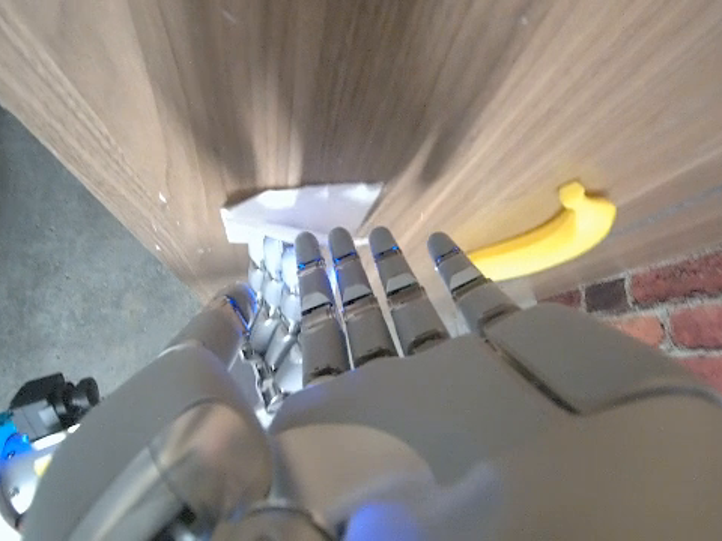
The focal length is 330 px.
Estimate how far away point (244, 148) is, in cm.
16.3
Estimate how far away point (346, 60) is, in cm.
12.4
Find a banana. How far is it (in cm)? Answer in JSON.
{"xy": [531, 239], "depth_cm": 30.0}
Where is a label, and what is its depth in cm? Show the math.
Location: (301, 209)
Endpoints: (220, 213), (367, 213)
Size in the image = 367 - 220 = 147 px
Real size ≈ 10.1 cm
Depth = focal length · real size / size in the image = 330 · 10.1 / 147 = 22.7 cm
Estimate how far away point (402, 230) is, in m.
0.279
